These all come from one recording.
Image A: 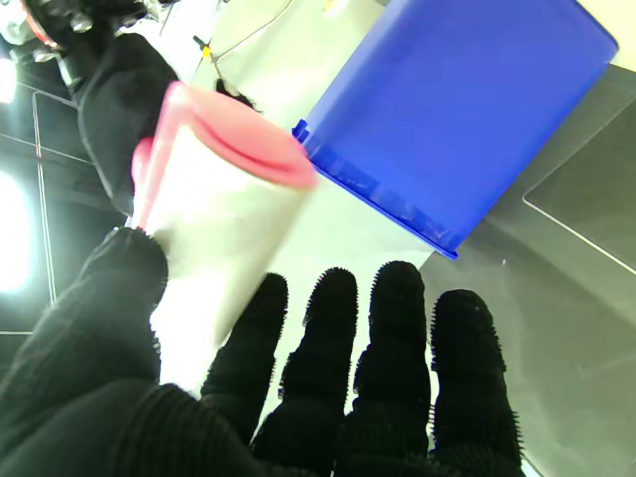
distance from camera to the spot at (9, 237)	2738 mm.
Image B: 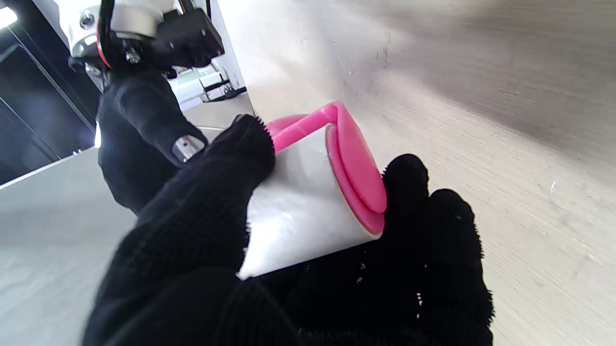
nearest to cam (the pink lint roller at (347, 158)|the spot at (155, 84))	The pink lint roller at (347, 158).
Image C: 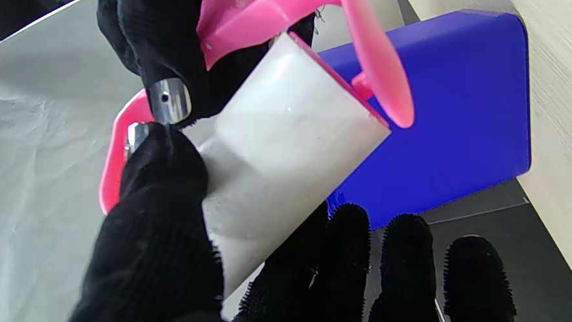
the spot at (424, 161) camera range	400 mm.
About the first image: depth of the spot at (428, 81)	355 mm.
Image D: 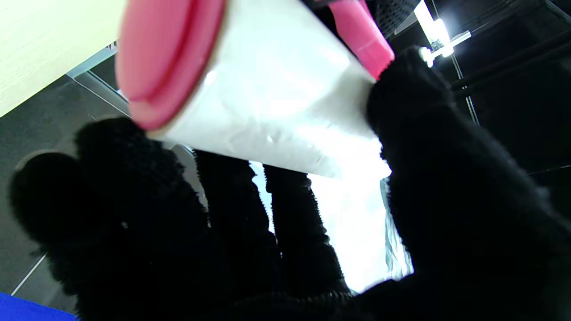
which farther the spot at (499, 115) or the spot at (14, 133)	The spot at (499, 115).
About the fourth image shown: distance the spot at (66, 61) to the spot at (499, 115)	3511 mm.
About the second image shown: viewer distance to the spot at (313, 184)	96 mm.
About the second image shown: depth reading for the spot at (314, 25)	312 mm.
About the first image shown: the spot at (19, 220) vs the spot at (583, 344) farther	The spot at (19, 220).
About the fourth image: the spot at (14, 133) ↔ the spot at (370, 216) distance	906 mm.
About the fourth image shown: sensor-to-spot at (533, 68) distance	2506 mm.
